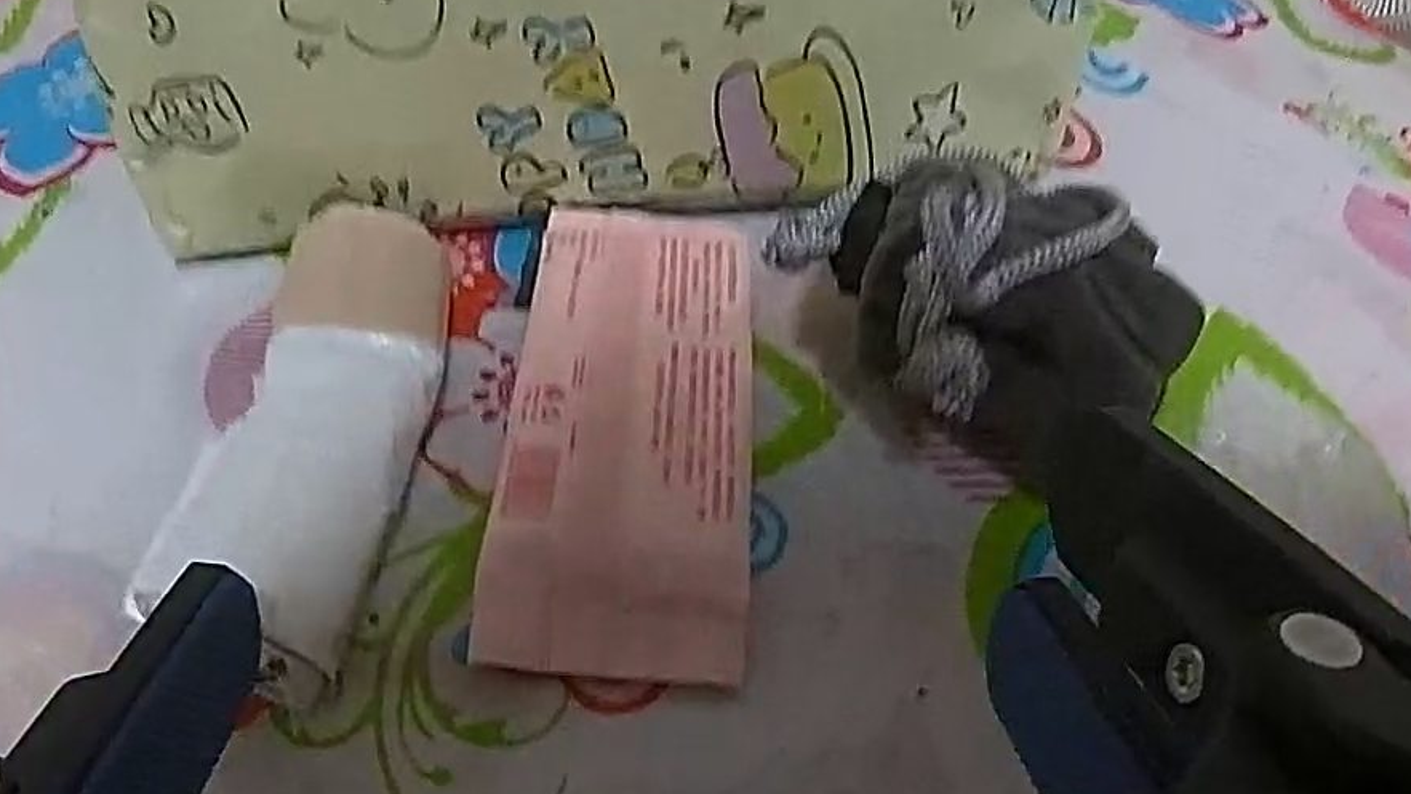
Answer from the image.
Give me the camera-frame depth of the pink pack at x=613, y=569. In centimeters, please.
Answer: 13.6
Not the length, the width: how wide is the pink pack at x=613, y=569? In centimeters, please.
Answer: 3.7
